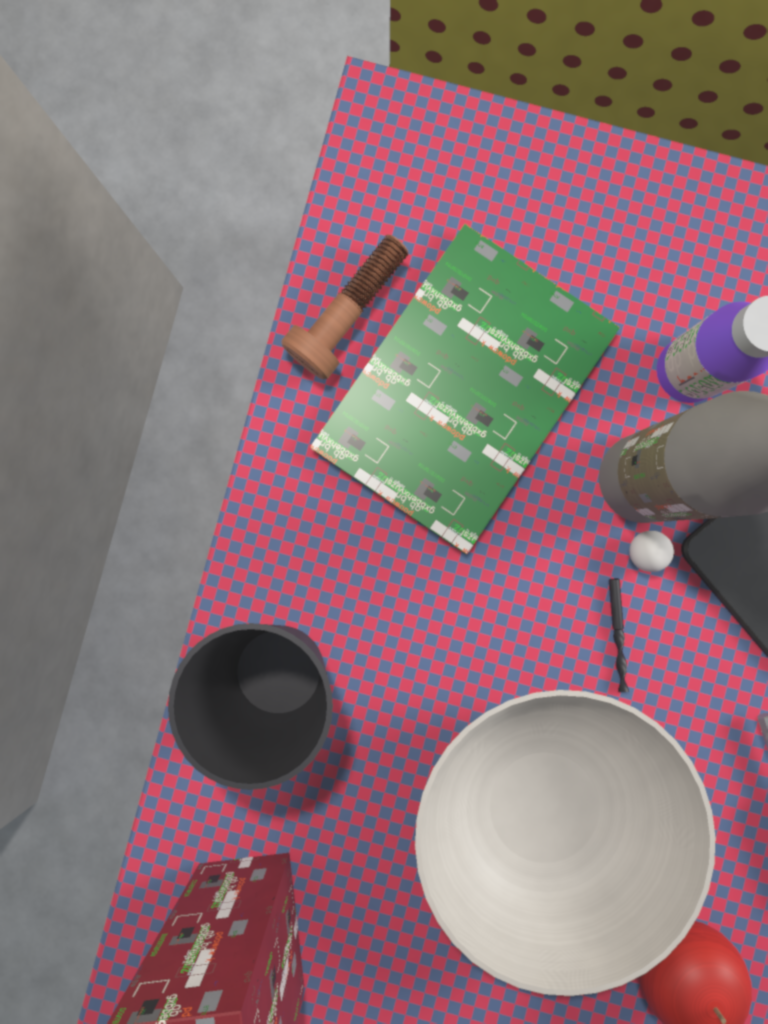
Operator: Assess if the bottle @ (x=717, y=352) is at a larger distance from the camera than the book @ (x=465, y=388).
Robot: No.
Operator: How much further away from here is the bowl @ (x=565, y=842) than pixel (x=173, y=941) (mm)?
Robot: Roughly 94 millimeters.
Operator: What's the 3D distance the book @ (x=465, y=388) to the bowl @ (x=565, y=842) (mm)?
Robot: Roughly 302 millimeters.
